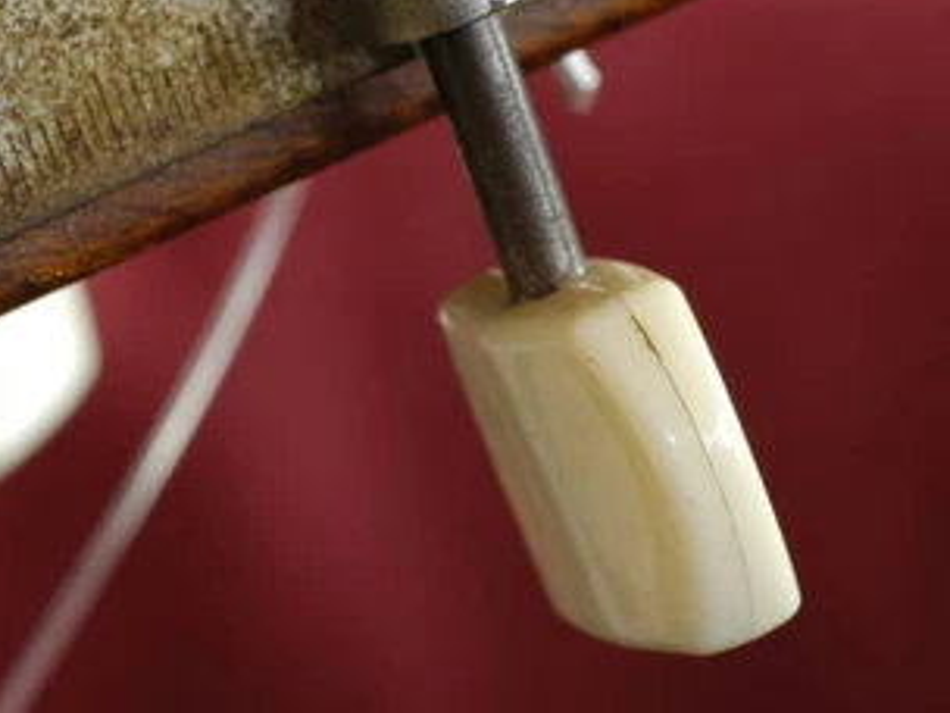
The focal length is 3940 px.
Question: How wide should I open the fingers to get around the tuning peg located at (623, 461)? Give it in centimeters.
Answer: Best guess: 0.9 centimeters.

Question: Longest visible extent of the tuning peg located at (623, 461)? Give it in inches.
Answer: Around 0.7 inches long.

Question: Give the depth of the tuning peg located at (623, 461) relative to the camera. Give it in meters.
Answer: The depth is 0.153 meters.

